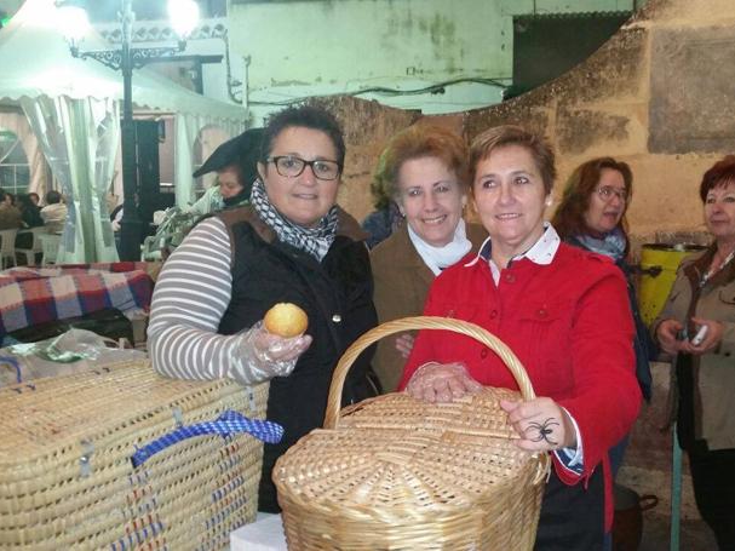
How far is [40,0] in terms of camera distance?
9.38 metres

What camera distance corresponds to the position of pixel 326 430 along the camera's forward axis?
139 centimetres

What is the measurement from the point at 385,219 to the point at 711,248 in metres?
1.46

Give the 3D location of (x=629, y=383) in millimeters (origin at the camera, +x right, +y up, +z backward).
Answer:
(555, -229, -1488)

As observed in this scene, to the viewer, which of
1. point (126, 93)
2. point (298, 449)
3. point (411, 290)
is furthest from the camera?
point (126, 93)

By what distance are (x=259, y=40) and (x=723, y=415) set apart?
541 inches

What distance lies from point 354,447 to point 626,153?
351 centimetres

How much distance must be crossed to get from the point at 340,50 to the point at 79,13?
668 cm

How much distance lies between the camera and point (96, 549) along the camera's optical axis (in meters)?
1.18

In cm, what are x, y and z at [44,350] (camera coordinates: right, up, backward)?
(-113, -26, -246)

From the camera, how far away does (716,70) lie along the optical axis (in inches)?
155

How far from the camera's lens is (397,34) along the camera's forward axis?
1429 centimetres

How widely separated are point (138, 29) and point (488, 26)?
7.70 metres

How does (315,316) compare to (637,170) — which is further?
(637,170)

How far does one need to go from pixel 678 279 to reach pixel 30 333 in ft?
9.34

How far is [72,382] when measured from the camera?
148 cm

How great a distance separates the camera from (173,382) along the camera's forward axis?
148 cm

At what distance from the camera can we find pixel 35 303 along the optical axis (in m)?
3.05

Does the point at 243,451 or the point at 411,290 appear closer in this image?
the point at 243,451

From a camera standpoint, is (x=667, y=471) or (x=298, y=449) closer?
(x=298, y=449)

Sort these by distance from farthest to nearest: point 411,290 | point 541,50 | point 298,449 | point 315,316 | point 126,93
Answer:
point 541,50, point 126,93, point 411,290, point 315,316, point 298,449

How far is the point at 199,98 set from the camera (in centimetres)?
1099

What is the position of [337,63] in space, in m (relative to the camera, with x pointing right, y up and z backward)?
(-0.63, 4.40, -14.58)
